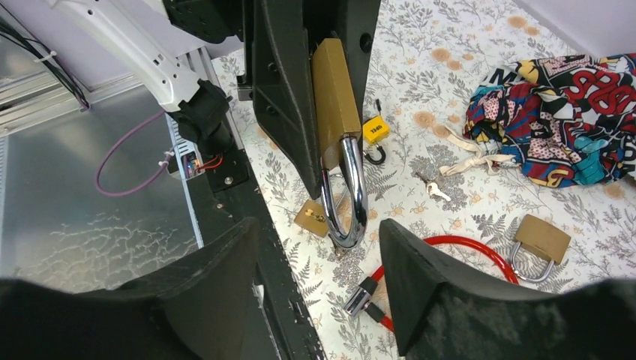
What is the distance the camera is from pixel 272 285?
0.498 meters

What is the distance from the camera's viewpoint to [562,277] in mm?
464

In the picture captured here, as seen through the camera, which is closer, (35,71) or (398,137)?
(398,137)

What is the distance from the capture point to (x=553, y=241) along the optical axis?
473mm

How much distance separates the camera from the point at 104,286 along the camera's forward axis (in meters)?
0.521

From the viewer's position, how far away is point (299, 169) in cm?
18.7

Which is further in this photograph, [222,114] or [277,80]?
[222,114]

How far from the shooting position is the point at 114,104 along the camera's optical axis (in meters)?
0.717

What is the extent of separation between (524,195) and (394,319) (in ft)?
1.686

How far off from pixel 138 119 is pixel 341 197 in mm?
473

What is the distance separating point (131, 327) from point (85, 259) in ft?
2.060

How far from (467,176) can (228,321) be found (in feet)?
1.758

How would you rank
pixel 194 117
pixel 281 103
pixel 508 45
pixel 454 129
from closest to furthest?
pixel 281 103 → pixel 194 117 → pixel 454 129 → pixel 508 45

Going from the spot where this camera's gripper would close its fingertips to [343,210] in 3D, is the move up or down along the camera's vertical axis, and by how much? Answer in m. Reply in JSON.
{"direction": "down", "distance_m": 0.026}

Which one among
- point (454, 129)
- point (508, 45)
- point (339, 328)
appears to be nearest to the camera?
point (339, 328)

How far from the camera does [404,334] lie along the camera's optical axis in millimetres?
102

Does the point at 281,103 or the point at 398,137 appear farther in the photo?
the point at 398,137

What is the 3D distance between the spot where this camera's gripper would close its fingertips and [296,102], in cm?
6.4

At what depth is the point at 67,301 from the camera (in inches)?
1.61

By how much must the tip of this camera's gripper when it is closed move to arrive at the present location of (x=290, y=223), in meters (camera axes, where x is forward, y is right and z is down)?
(0.395, -0.050, 0.048)

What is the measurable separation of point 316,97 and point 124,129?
2.148ft

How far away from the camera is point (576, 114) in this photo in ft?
1.640

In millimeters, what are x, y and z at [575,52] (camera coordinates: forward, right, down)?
(659, 523, -269)

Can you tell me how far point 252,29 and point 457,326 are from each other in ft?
0.607

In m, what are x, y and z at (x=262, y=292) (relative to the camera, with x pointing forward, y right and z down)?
(0.494, -0.090, 0.165)

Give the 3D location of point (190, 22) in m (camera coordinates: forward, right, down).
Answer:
(0.285, -0.115, -0.143)

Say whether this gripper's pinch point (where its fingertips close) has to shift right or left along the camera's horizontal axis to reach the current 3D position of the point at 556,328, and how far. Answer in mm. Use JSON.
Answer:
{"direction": "right", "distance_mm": 31}
